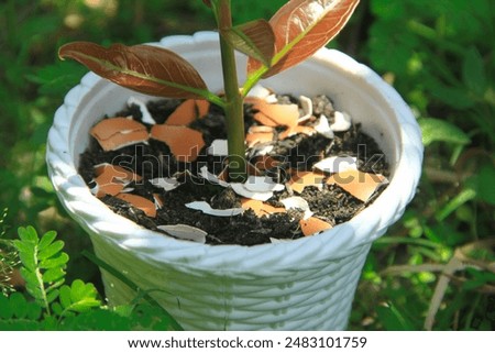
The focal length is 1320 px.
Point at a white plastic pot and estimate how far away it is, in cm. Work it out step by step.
Position in the image: (242, 269)
Edge pixels: (77, 220), (414, 194)
Span in pixels = √((414 - 77)² + (220 - 194)²) = 338 px
Real span ≈ 17.3 cm
Distance from the camera = focal length × real span / span in pixels = 1320 × 17.3 / 338 = 67.6 cm
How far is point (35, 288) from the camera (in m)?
0.645
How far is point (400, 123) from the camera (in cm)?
70.2
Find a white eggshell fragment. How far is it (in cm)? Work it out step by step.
Position in the image: (212, 210)
Edge pixels: (186, 205), (240, 213)
Span in pixels = √((240 - 186)² + (213 - 205)²) = 55 px
Real span ≈ 2.8 cm
Distance from the camera = focal length × real span / span in pixels = 1320 × 2.8 / 55 = 67.2 cm
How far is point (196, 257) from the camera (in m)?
0.627
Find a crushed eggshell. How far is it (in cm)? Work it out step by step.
Position in the image: (358, 183)
Edge pixels: (327, 179), (386, 181)
Span in pixels = √((386 - 327)² + (181 - 179)²) = 59 px
Real span ≈ 3.2 cm
Distance from the camera = focal length × real span / span in pixels = 1320 × 3.2 / 59 = 71.6 cm
